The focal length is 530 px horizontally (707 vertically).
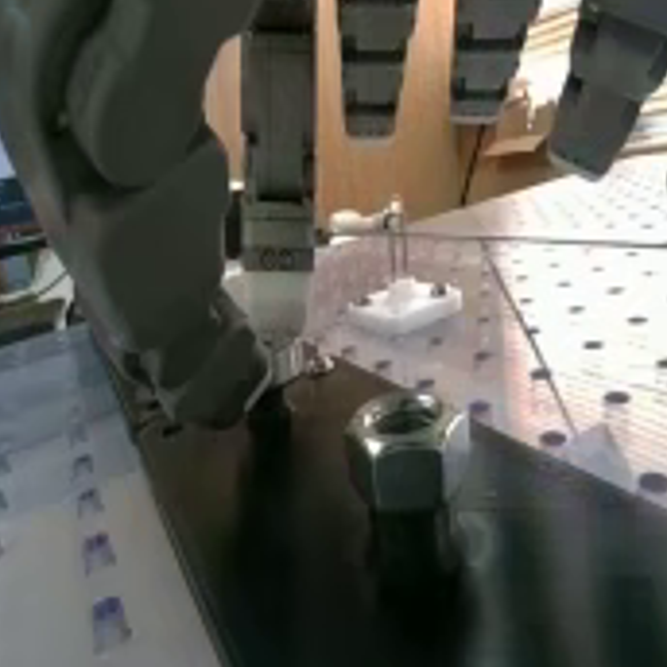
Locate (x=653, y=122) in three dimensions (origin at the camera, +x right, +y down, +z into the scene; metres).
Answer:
(1.523, -0.759, 2.456)

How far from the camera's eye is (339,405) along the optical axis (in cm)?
15.2

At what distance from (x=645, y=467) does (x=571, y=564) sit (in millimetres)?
40

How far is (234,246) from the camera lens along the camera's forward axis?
3.362 feet

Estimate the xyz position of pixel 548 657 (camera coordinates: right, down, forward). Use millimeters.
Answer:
(28, 32, 69)

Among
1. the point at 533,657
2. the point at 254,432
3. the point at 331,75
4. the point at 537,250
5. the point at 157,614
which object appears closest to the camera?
the point at 533,657

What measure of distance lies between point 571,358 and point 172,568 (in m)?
0.124

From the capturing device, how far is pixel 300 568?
0.312 feet

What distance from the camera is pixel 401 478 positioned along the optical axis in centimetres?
8.3

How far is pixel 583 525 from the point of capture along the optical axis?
0.293 feet

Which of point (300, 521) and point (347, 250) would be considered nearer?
point (300, 521)

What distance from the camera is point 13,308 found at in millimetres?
908

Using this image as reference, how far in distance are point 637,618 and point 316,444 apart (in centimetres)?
7.9

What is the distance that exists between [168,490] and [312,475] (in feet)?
0.118

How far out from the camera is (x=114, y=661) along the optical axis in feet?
0.315

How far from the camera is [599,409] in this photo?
134mm

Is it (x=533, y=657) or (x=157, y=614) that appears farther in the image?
(x=157, y=614)

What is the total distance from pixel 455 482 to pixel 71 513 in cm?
10.9

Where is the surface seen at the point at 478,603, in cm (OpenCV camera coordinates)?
(2.2, 3.0, 8.0)

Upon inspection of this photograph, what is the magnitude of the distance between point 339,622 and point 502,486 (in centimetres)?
4.0

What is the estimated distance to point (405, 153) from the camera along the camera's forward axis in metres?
3.204

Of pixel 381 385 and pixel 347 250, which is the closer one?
pixel 381 385

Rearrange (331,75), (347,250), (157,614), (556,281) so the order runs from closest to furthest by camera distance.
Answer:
(157,614) → (556,281) → (347,250) → (331,75)
